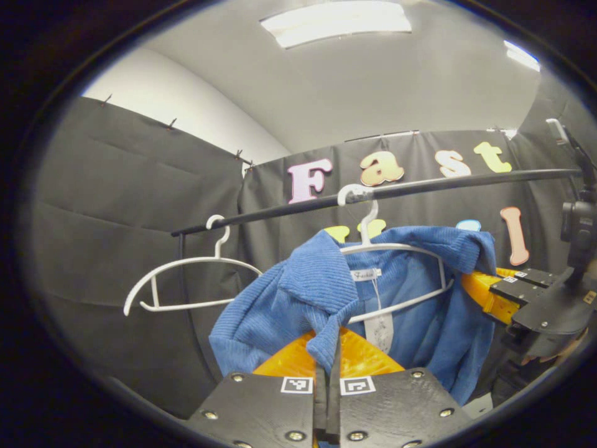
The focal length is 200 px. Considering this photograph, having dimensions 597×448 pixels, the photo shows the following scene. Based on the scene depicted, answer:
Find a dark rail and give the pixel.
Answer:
(421, 185)

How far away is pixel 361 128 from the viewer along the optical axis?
2213 mm

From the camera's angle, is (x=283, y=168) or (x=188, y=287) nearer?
(x=188, y=287)

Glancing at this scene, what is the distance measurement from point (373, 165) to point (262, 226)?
73.0 cm

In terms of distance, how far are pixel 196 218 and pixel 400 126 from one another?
2.504m

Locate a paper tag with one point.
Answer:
[380,329]

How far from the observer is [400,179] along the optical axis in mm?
874

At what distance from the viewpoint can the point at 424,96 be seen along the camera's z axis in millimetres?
1407

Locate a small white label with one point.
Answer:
(364,275)

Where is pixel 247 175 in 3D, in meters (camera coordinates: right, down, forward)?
(-0.371, -0.392, 1.366)

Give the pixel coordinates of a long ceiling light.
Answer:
(335, 22)

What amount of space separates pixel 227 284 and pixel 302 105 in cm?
220.3

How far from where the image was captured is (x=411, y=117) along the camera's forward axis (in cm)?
179.0

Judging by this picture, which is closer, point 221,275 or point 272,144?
point 221,275

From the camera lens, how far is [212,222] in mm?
379

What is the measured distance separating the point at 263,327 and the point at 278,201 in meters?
1.051

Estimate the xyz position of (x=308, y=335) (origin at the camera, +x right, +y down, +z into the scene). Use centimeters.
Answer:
(0.5, 9.2, 12.3)

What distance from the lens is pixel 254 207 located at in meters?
1.207

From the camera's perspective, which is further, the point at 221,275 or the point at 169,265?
the point at 221,275

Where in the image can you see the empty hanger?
[185, 280]

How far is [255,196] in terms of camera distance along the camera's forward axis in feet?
4.076

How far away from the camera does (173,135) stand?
95.0 centimetres
